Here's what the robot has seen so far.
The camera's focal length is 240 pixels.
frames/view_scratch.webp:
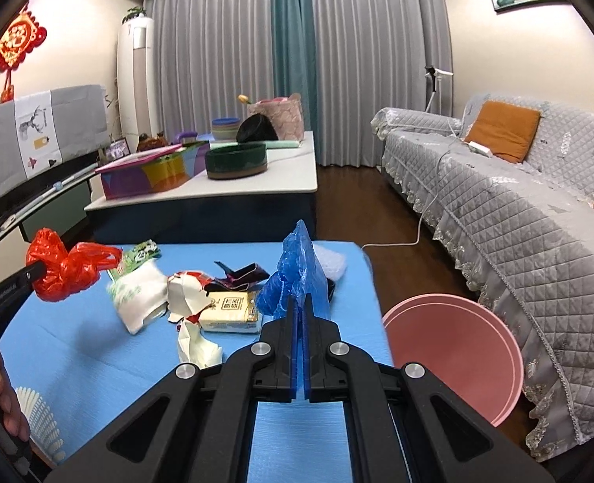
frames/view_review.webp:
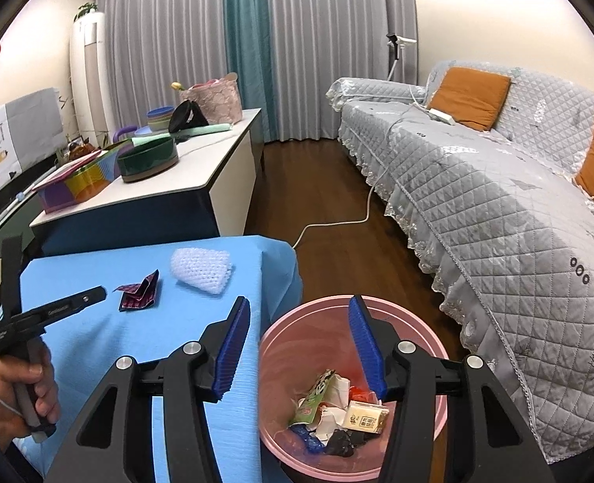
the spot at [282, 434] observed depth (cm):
32.7
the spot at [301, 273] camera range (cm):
78.5
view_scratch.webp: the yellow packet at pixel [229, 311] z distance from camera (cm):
27.1
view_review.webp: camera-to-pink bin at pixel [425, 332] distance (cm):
27.8
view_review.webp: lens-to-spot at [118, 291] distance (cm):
30.9
